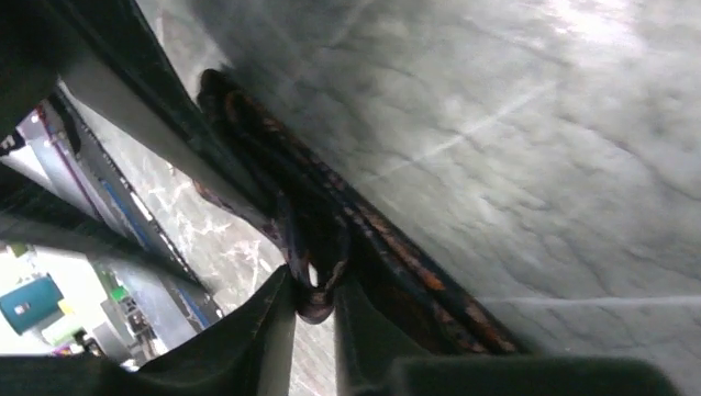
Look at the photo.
[INFO] sensor-to-point column 629, row 161 distance: 7.7 centimeters
[INFO] sensor-to-point column 638, row 113 distance: 7.3 centimeters
[INFO] sensor-to-point column 229, row 20 distance: 14.7 centimeters
[INFO] sensor-to-point column 146, row 54 distance: 11.1 centimeters
[INFO] sensor-to-point column 68, row 13 distance: 9.8 centimeters
[INFO] sensor-to-point column 313, row 302 distance: 13.9 centimeters
